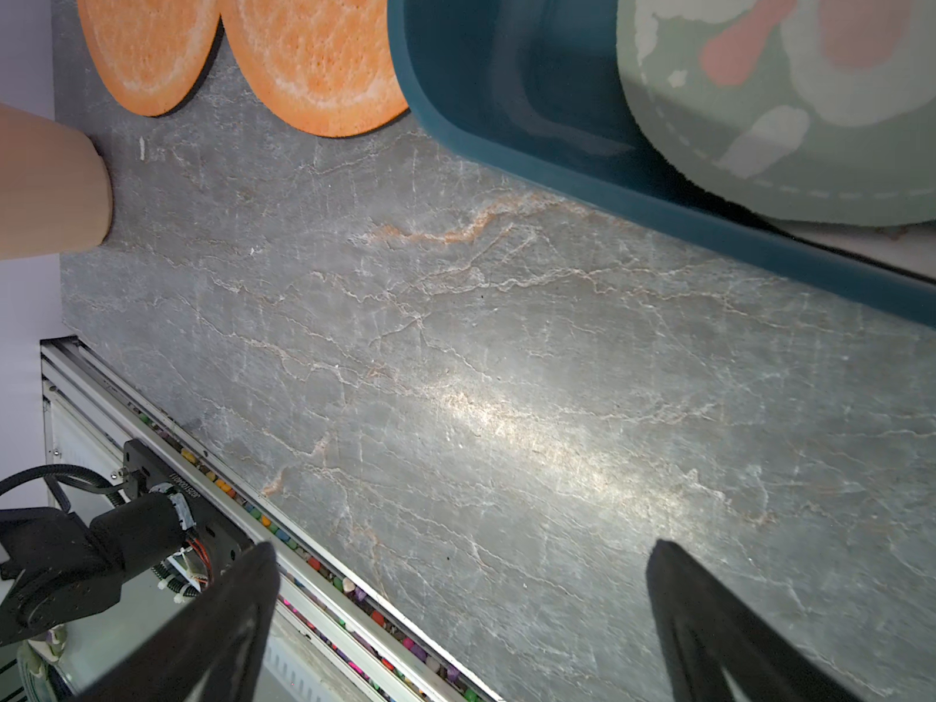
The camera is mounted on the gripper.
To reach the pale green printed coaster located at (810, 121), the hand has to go right.
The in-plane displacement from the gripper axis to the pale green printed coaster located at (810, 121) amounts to 12.9 centimeters right and 9.2 centimeters up.
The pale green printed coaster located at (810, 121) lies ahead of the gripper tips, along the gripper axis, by 10.4 centimeters.
